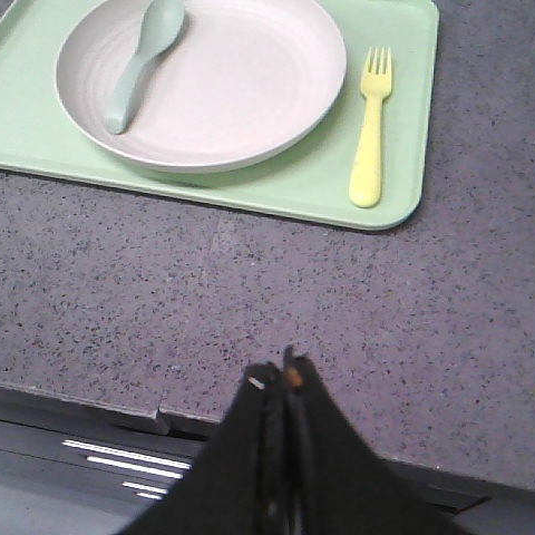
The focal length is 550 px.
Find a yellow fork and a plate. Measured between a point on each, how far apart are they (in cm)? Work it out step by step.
Yellow fork: at (377, 78), depth ~ 44.7 cm
Plate: at (253, 73), depth ~ 45.8 cm
Difference in the image plane ~ 10.1 cm
Depth difference = 45.8 - 44.7 = 1.1 cm
Total distance = sqrt(difference in the image plane**2 + depth difference**2) = sqrt(10.1**2 + 1.1**2) = 10.2 cm
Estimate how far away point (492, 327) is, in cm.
33.8
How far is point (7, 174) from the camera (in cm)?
40.9
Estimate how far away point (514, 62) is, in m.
0.463
